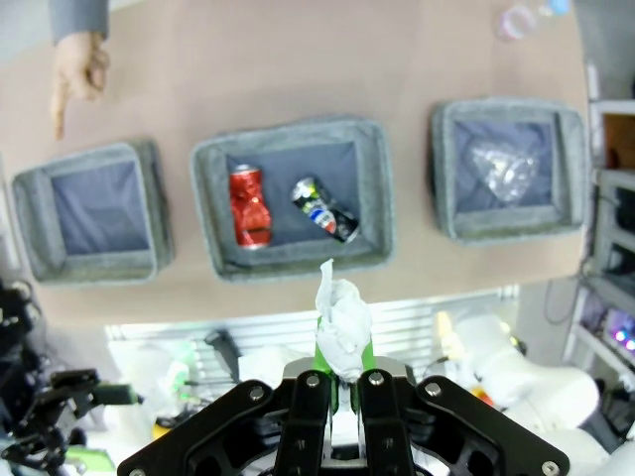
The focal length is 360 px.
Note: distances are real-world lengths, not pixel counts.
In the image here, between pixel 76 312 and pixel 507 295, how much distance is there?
100.2 cm

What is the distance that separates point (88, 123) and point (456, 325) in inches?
35.18

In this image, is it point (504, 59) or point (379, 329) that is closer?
point (504, 59)

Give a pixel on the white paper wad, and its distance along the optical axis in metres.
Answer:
(339,319), 0.124 metres

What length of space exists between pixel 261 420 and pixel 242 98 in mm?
536

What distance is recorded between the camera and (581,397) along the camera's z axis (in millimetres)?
483

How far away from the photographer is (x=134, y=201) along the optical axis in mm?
580

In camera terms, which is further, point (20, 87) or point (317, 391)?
point (20, 87)

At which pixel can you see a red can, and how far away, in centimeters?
(249, 205), 54.9 centimeters

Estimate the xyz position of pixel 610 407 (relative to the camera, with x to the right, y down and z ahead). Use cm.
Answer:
(201.8, 109.0, 169.8)

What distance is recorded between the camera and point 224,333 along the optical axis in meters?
0.836

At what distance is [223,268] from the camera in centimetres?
57.7

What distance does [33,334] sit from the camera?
5.517 feet

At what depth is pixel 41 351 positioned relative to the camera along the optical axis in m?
1.718

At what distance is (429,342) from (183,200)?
0.648m

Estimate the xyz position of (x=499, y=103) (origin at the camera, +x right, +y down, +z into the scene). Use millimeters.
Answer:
(285, -221, 481)

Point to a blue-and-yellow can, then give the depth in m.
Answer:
[324, 210], 0.555 m

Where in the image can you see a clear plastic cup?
[505, 167]

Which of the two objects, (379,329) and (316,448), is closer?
(316,448)

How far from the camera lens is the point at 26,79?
19.48 inches

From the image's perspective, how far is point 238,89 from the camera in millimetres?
533
